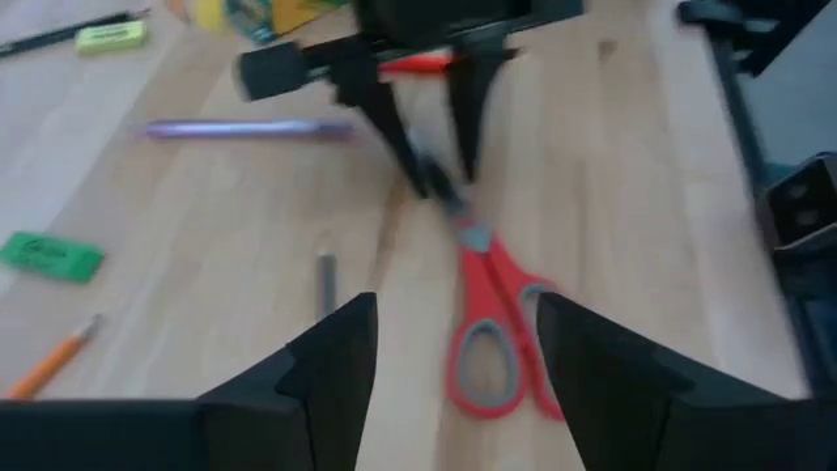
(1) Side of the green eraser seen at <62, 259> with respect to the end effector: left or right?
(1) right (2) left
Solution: (2) left
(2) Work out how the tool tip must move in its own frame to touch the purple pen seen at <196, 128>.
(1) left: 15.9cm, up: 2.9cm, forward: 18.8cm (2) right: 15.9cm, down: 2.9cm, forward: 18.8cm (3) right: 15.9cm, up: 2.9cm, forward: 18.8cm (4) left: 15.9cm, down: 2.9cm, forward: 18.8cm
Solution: (1) left: 15.9cm, up: 2.9cm, forward: 18.8cm
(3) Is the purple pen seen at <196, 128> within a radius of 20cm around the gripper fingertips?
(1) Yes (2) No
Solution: (2) No
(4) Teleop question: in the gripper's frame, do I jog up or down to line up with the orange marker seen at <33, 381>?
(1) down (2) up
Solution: (1) down
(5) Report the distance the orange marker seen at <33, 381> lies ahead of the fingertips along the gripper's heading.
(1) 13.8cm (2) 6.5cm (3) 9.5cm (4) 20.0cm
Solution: (2) 6.5cm
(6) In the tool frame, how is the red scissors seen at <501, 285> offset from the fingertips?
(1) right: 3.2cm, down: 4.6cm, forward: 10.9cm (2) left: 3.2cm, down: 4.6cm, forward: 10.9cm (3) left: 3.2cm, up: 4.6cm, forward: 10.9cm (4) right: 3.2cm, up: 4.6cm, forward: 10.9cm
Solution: (1) right: 3.2cm, down: 4.6cm, forward: 10.9cm
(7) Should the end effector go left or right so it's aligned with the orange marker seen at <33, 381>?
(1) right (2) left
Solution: (2) left
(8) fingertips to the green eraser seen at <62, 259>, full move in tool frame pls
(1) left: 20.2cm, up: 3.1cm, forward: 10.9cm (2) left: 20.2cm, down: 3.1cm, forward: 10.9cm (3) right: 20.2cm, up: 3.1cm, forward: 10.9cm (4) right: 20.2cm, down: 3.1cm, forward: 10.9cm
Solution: (2) left: 20.2cm, down: 3.1cm, forward: 10.9cm
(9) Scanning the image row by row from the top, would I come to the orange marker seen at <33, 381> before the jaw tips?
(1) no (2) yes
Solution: (1) no
